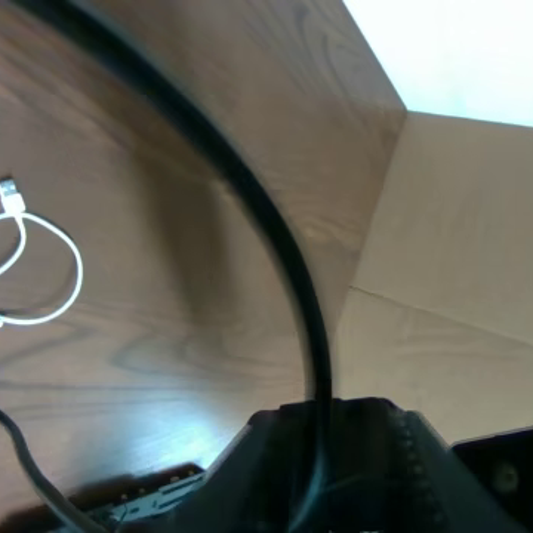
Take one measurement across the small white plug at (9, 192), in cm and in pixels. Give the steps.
Physical size ≈ 2.9 cm
Endpoints: (5, 178), (16, 214)
Size in the image = √((16 - 5)² + (214 - 178)²) = 38 px
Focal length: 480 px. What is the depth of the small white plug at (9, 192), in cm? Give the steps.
Depth = focal length × physical size / size in the image = 480 × 2.9 / 38 = 36.6 cm
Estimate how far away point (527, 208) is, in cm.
92.0
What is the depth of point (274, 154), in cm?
68.2
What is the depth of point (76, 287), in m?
0.461
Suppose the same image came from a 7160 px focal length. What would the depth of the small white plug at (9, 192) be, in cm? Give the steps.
Depth = focal length × physical size / size in the image = 7160 × 2.9 / 38 = 546.4 cm
